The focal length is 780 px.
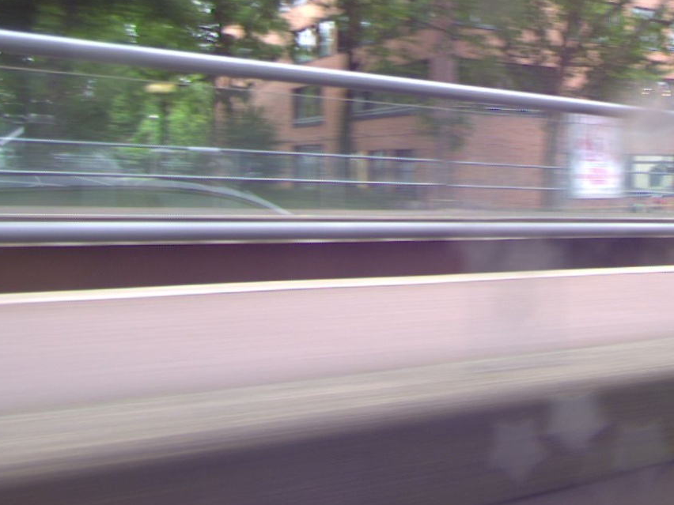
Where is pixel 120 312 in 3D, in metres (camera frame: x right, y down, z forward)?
(-0.98, 0.26, 3.96)

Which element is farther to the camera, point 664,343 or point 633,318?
point 633,318

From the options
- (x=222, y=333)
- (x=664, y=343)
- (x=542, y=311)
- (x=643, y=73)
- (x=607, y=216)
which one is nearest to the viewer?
(x=664, y=343)

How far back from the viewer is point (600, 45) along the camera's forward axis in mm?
26410

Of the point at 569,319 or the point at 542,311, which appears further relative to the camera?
the point at 542,311

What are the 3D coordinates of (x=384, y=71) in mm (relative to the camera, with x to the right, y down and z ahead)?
(1691, -6097, 27348)

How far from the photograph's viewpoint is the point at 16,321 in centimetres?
382

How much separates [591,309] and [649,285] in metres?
1.13

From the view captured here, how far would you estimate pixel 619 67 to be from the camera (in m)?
26.9

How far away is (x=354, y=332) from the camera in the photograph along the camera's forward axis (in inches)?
140

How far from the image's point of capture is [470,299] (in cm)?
436

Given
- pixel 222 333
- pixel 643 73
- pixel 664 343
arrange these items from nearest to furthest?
pixel 664 343 → pixel 222 333 → pixel 643 73

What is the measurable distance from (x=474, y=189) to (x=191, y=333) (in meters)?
30.2

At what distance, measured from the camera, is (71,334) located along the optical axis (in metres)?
3.56

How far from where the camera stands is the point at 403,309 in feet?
13.3

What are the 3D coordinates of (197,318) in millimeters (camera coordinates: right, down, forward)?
(-618, 291, 3851)

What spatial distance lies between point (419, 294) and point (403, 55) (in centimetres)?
2474

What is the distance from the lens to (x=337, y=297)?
452 centimetres

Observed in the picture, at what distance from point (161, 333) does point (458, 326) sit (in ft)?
4.23

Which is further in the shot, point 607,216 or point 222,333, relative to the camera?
point 607,216

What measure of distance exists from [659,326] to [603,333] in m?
0.34

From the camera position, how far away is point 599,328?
141 inches

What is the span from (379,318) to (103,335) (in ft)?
3.90
